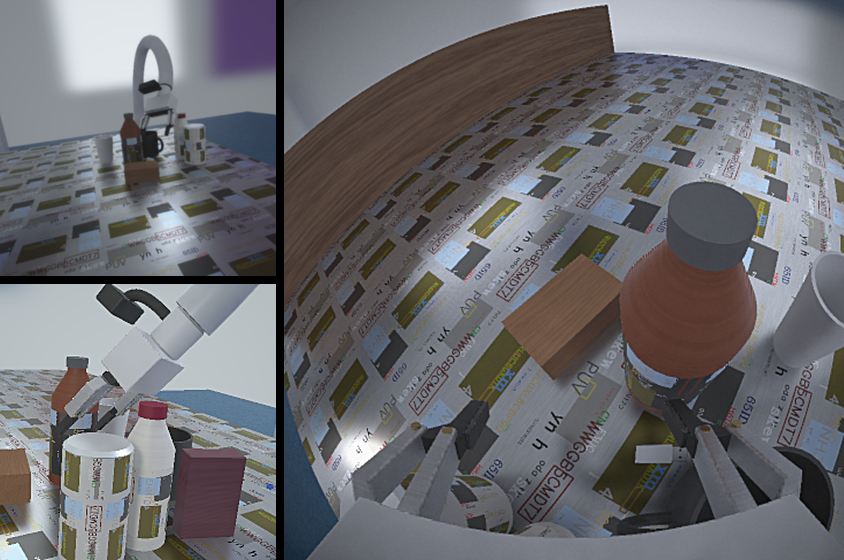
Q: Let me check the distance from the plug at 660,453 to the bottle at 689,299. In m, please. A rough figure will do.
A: Roughly 0.15 m.
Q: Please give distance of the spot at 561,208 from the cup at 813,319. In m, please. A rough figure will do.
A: Roughly 0.31 m.
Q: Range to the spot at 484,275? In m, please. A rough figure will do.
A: Roughly 0.33 m.
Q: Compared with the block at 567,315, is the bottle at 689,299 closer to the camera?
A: Yes.
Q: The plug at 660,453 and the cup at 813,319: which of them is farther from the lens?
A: The plug.
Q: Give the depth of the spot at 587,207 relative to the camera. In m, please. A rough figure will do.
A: Roughly 0.36 m.
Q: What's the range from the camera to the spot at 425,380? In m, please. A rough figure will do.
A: Roughly 0.26 m.
